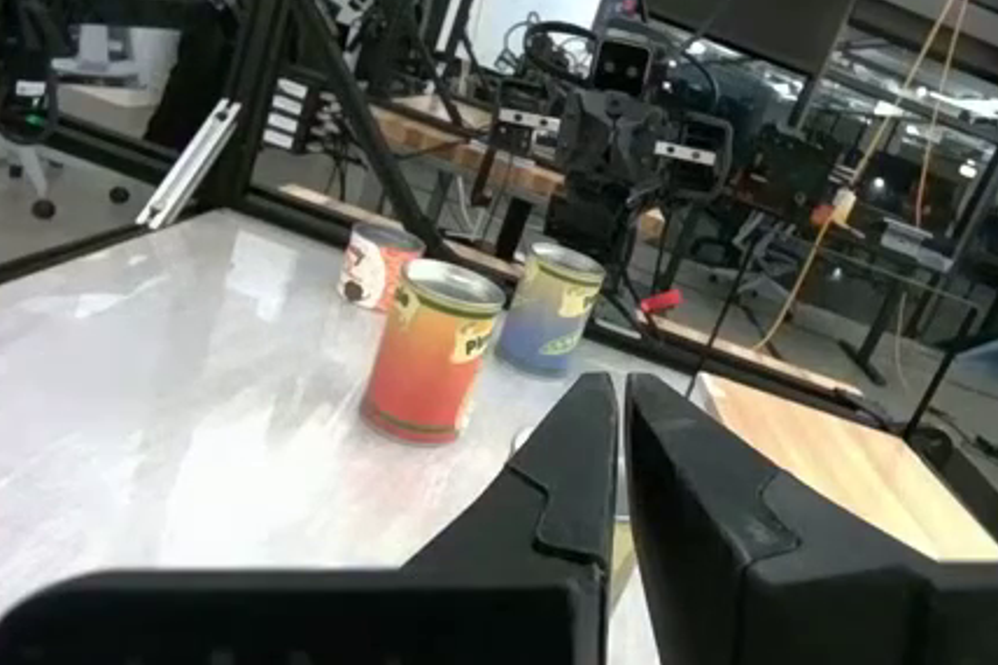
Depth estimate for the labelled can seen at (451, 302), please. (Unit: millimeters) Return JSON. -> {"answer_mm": 441}
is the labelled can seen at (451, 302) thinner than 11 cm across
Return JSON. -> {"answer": true}
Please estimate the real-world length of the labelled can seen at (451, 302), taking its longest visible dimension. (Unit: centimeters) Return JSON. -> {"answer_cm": 11.0}
